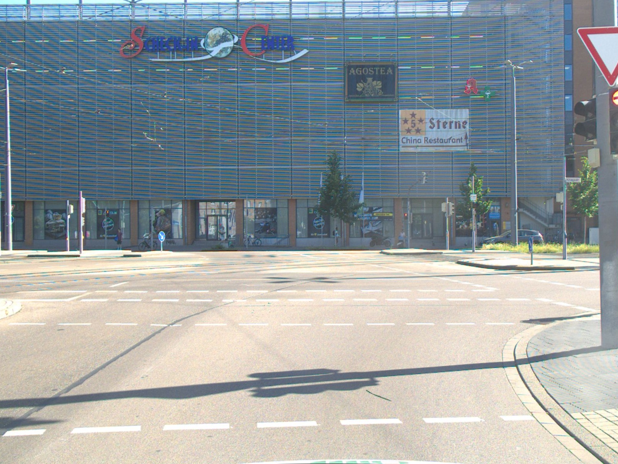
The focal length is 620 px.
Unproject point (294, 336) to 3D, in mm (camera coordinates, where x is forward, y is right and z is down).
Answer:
(9049, -201, 1434)

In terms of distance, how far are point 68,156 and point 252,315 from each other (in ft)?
192

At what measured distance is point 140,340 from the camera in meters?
8.55

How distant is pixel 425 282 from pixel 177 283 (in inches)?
262

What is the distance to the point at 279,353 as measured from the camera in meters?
7.74

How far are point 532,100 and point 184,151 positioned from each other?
35.9m

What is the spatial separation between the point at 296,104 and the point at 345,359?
56.8m

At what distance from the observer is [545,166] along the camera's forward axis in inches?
2562

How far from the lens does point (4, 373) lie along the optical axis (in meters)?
6.47

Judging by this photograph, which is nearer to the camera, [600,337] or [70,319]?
[600,337]

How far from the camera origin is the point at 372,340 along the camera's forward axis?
29.1 ft

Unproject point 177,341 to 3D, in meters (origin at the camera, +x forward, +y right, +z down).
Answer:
(8.45, -1.77, 1.40)

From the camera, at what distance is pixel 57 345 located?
8.05 m

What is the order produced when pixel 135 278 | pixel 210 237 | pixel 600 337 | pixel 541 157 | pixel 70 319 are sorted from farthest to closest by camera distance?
1. pixel 210 237
2. pixel 541 157
3. pixel 135 278
4. pixel 70 319
5. pixel 600 337

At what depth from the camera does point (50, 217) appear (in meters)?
64.3

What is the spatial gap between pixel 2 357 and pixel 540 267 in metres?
18.9

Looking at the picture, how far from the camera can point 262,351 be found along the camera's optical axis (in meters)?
7.93

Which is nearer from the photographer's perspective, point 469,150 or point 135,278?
point 135,278

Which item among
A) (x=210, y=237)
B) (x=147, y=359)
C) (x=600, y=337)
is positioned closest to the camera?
(x=147, y=359)

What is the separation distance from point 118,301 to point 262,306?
294cm

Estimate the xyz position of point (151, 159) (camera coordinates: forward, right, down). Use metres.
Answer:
(63.39, -15.84, -7.01)

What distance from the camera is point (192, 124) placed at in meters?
63.2
